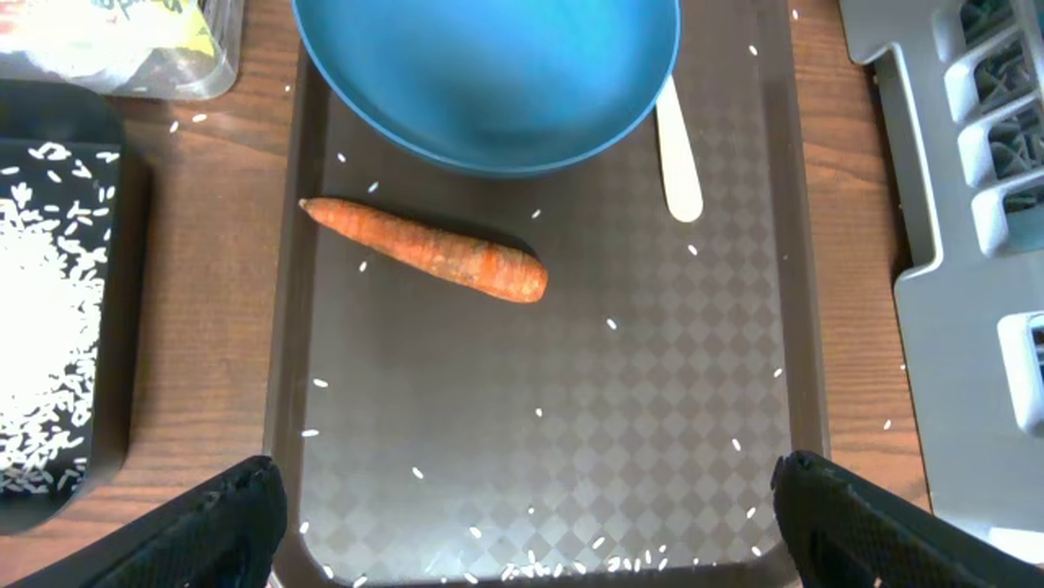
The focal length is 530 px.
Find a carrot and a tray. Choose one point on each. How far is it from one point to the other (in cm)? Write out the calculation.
Carrot: at (477, 263), depth ≈ 26.7 cm
Tray: at (581, 417), depth ≈ 28.9 cm
Offset across the image ≈ 9.9 cm
Depth offset = 28.9 − 26.7 = 2.2 cm
Straight-line distance = √(offset across the image² + depth offset²) = √(9.9² + 2.2²) = 10.1 cm
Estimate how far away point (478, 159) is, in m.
0.288
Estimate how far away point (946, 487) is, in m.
0.315
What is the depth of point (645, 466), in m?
0.291
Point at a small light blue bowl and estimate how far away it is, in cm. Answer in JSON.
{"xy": [506, 84], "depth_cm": 31.3}
